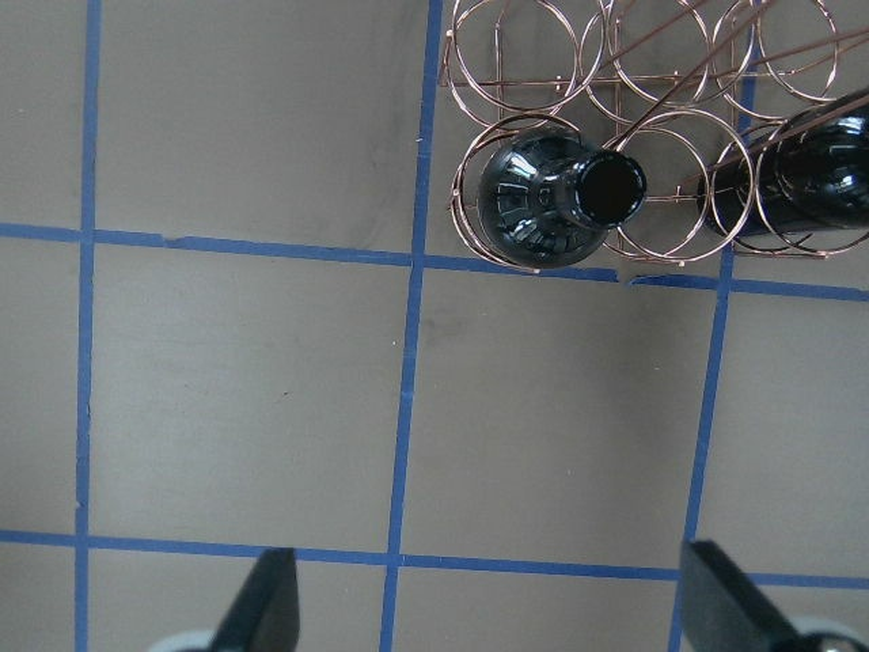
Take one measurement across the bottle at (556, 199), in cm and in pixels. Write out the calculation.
Actual size ~ 6.7 cm
Edges: (525, 265), (584, 140)
Size in the image = sqrt((584 - 525)**2 + (265 - 140)**2) = 138 px
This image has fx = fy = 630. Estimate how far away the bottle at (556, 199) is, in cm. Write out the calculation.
Distance = focal length * actual size / size in the image = 630 * 6.7 / 138 = 30.6 cm
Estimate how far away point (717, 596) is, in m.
0.12
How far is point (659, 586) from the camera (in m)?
0.51
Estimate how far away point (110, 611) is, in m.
0.50
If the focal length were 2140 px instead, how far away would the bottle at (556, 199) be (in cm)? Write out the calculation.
Distance = focal length * actual size / size in the image = 2140 * 6.7 / 138 = 103.9 cm
